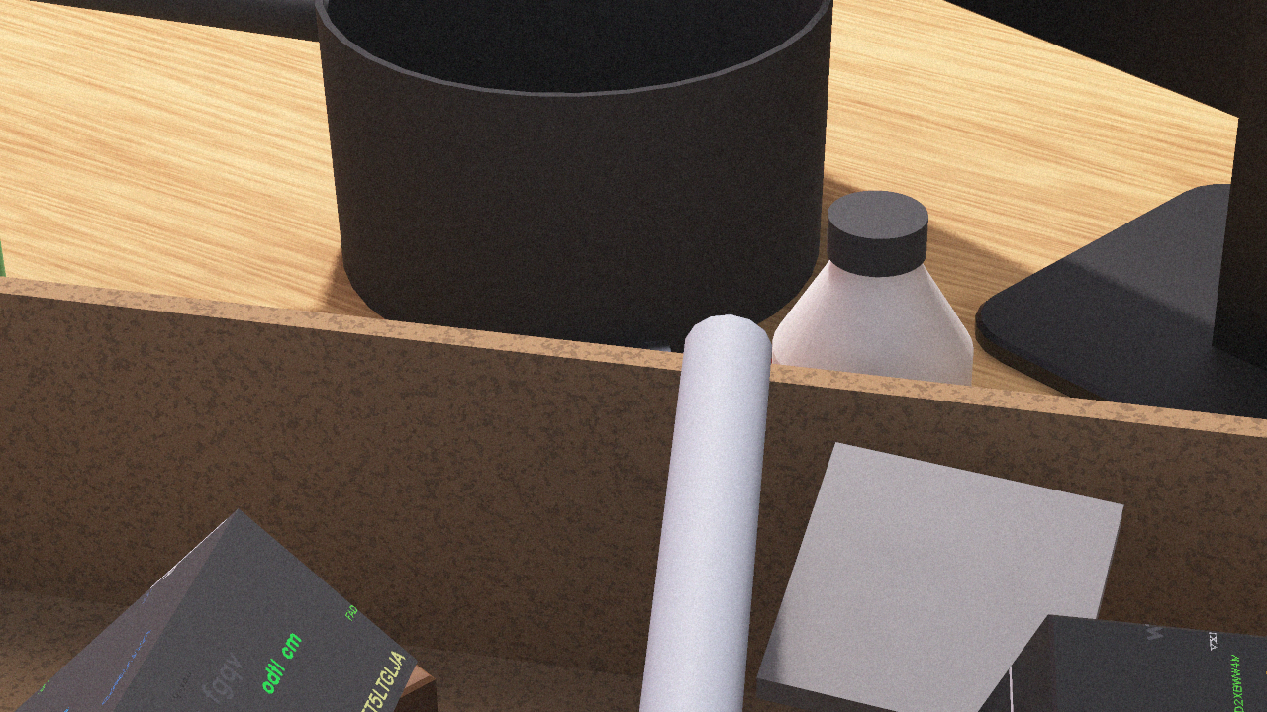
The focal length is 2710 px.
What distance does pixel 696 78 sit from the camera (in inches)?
38.22

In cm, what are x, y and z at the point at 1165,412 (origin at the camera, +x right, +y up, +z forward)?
(15.2, -1.6, 77.4)

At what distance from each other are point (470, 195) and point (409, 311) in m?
0.069

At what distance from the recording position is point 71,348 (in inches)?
33.23

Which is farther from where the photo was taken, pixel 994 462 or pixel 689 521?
pixel 994 462

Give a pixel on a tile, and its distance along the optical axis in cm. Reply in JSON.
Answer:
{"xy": [927, 584], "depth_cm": 73.1}

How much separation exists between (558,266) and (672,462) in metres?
0.293

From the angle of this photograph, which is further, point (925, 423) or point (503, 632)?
point (503, 632)

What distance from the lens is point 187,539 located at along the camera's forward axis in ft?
2.868

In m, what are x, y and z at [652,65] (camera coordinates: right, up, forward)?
(0.008, 0.124, 1.163)

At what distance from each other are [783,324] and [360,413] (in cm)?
13.3

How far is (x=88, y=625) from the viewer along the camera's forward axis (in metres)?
0.887

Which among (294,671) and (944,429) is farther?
(944,429)

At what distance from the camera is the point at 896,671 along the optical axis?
0.713 meters

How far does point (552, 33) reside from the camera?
1.160 m

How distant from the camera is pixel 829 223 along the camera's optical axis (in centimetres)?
80.8

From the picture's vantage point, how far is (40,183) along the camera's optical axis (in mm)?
1153

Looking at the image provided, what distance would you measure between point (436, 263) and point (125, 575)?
0.190m
